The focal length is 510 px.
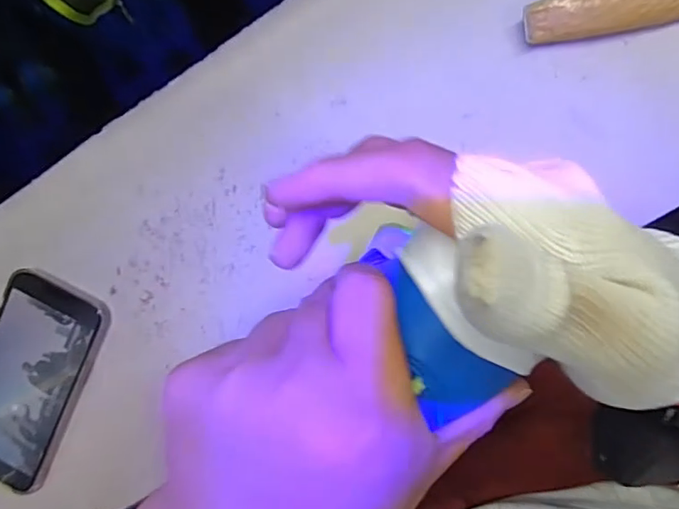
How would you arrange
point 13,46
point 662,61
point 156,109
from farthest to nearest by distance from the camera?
point 13,46, point 156,109, point 662,61

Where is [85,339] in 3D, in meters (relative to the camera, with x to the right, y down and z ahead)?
(-0.188, 0.064, 0.382)

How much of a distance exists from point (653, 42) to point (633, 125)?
52mm

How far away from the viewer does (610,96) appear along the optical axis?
0.335m

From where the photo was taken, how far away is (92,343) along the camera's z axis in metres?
0.382

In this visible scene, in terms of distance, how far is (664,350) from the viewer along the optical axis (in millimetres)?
139

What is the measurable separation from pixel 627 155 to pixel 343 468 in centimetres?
29.7

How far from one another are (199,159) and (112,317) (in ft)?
0.452

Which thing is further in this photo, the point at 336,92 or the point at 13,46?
the point at 13,46

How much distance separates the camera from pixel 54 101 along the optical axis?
48.1cm

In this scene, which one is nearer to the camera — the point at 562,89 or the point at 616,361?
the point at 616,361

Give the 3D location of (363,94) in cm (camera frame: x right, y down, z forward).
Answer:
(1.7, -10.9, 35.9)

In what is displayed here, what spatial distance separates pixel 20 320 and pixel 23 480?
0.413ft

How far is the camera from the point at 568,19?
319 mm

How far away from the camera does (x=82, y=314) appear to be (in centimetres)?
38.2

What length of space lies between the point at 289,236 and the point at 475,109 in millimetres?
217

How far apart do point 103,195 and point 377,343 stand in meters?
0.311

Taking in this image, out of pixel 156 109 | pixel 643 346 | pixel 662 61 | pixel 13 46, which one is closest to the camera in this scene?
pixel 643 346

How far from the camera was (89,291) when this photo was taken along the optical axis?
0.388m

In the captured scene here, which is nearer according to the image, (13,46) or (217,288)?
(217,288)

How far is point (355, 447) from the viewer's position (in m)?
0.143

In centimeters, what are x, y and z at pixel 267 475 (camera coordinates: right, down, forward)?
(-2.1, 6.6, 14.8)

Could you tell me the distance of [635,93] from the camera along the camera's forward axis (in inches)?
13.12
